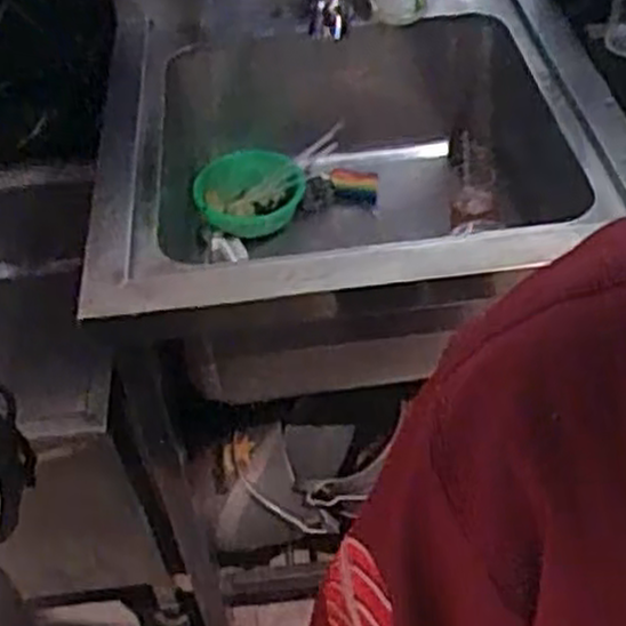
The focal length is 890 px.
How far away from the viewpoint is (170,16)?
52.66 inches

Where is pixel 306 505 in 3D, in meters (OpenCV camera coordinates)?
(-0.009, 0.263, 1.227)

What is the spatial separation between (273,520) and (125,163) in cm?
63.5

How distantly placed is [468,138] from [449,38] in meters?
0.170

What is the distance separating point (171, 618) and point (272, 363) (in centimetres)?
59.9

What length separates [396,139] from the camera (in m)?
1.437

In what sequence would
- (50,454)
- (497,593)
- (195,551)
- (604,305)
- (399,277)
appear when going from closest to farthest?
(604,305) → (497,593) → (399,277) → (50,454) → (195,551)

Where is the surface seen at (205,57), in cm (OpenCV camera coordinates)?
(-16.7, -39.4, 136.2)

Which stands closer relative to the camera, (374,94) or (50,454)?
(50,454)

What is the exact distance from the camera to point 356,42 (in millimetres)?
1350

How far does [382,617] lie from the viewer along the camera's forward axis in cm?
36.0

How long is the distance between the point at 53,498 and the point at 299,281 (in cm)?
61.9

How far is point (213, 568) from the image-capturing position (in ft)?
4.568

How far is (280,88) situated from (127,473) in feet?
2.110

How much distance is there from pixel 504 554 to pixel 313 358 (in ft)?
2.590

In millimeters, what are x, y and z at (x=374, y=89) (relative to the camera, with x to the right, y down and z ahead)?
(96, -352, 1392)

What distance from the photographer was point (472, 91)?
53.04 inches

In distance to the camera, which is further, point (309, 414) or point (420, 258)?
point (309, 414)

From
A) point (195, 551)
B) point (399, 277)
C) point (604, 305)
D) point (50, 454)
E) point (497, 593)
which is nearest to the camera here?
point (604, 305)

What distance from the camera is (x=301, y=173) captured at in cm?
139.1

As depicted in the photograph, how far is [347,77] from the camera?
139.3 cm

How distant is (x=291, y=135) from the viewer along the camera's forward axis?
144.3 cm

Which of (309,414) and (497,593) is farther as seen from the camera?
(309,414)
